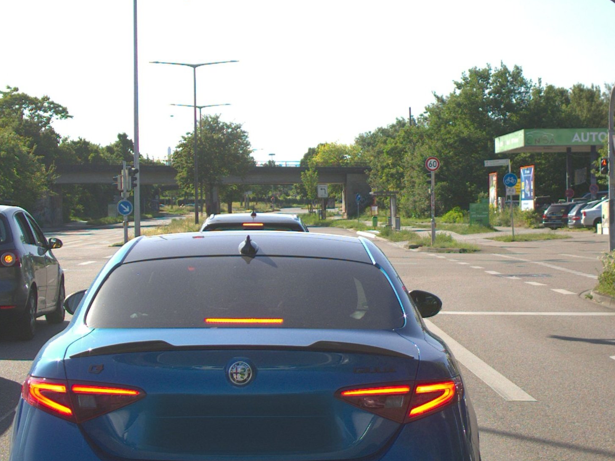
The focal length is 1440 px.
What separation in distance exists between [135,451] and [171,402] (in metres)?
0.21

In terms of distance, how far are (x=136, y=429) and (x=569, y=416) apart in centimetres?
651

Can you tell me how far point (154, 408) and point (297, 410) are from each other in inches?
19.4

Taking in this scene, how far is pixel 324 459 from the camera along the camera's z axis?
5.03 m

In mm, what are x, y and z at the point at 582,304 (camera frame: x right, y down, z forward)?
(4491, 1202, 23617)

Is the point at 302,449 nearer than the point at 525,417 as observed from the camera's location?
Yes

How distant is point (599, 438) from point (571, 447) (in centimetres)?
49

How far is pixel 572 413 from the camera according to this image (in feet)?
36.4

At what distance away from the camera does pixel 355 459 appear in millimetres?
5067

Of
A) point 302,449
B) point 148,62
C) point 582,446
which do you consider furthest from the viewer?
point 148,62

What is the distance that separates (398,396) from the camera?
508 centimetres

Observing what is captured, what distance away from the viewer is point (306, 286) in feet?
18.4

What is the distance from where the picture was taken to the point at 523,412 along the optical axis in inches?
435

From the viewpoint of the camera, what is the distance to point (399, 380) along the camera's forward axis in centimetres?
509

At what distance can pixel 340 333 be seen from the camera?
5438 millimetres

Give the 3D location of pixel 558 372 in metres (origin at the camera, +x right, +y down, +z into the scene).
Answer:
(2.43, 1.37, 14.01)

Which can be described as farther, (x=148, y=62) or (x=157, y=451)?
(x=148, y=62)

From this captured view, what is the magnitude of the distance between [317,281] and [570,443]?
4.67 metres

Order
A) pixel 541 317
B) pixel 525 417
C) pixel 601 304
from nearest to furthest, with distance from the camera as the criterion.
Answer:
pixel 525 417
pixel 541 317
pixel 601 304

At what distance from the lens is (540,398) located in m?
11.8

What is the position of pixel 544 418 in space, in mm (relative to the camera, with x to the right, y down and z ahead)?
(1772, 1394, 10793)

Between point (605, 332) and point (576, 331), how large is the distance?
1.29ft

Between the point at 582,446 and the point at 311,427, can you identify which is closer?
the point at 311,427
